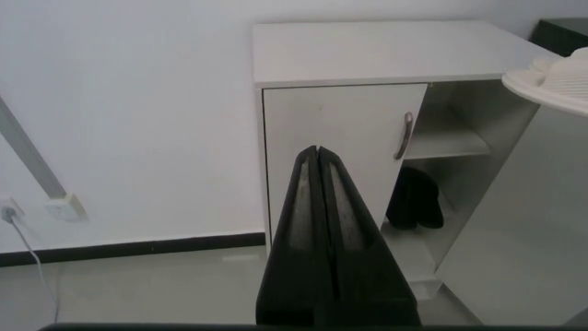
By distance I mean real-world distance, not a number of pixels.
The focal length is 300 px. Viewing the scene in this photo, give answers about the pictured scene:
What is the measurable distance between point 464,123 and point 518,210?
0.684ft

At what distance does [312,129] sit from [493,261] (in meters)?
0.491

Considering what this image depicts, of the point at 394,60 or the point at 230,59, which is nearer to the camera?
the point at 394,60

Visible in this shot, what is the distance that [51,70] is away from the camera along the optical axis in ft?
1.829

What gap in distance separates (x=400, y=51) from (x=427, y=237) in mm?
575

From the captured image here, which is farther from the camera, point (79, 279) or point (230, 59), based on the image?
point (79, 279)

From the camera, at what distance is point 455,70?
382 mm

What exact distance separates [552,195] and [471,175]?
0.164m

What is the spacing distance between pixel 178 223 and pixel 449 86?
0.788 metres

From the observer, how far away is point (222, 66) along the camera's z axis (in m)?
0.591

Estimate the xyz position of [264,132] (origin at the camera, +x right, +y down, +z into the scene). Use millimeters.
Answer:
(-37, -43, 391)

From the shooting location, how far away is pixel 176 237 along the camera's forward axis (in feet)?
2.964

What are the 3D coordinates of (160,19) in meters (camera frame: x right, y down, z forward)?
(-0.231, -0.253, 0.526)

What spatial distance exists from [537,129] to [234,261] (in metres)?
0.805

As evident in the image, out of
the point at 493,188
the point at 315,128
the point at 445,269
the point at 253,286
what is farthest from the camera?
the point at 253,286

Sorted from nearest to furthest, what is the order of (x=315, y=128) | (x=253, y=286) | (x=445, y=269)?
(x=315, y=128) < (x=445, y=269) < (x=253, y=286)

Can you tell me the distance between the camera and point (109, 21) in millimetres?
518

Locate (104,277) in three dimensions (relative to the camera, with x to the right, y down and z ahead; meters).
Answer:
(-0.563, 0.332, 0.888)

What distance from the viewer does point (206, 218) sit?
0.867m

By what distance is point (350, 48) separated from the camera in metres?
0.437

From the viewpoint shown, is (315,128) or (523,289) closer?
(315,128)

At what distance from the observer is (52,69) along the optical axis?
0.557m

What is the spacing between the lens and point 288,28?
521 mm
